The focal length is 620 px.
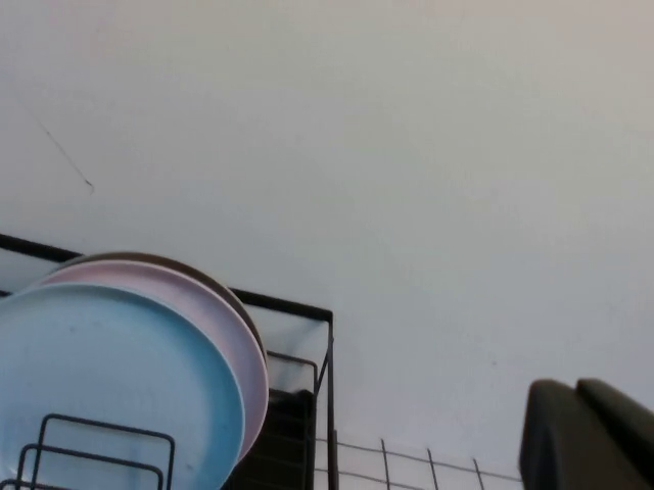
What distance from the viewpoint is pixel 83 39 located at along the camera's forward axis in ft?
1.519

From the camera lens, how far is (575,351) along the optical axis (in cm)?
56.4

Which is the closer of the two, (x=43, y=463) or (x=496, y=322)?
(x=43, y=463)

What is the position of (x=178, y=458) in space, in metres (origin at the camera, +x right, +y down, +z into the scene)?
(-0.093, 0.137, 0.411)

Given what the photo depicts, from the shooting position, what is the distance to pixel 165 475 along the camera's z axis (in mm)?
410

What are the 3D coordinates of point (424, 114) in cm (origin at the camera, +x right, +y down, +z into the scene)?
(8.2, -10.7, 47.9)

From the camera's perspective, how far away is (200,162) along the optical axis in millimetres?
499

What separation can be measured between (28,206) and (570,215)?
0.448m

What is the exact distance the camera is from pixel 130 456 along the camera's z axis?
409 millimetres

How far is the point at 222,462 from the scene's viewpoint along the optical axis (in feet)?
1.336

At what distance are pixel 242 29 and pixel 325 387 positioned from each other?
1.081ft

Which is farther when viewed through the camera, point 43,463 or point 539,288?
point 539,288

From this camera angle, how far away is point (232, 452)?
40.5 cm

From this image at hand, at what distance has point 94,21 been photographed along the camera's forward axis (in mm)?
457

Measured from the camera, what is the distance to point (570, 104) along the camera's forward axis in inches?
18.70

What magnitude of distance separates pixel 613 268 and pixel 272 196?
0.297m

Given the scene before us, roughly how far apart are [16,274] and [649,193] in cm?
53.9

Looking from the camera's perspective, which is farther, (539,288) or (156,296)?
(539,288)

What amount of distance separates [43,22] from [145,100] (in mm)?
89

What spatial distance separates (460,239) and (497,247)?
3.2 centimetres

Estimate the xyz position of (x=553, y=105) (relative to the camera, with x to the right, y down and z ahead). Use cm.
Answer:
(17.9, -11.2, 47.5)
